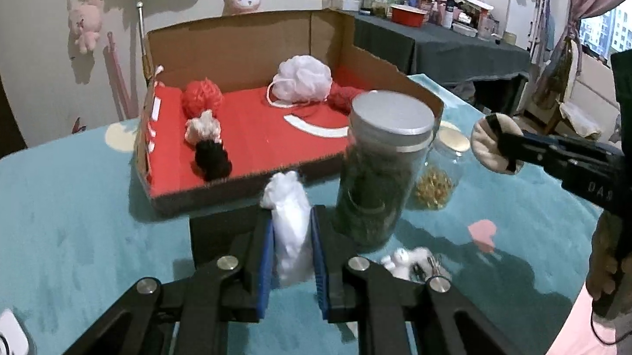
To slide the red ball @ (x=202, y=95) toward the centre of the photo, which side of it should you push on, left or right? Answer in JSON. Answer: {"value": "left"}
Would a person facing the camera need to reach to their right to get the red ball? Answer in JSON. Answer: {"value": "yes"}
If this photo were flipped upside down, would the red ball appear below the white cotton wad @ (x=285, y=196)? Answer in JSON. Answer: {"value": "yes"}
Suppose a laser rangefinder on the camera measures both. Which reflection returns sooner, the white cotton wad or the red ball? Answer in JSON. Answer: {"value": "the white cotton wad"}
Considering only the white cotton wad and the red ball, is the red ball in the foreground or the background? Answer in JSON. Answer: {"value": "the background"}
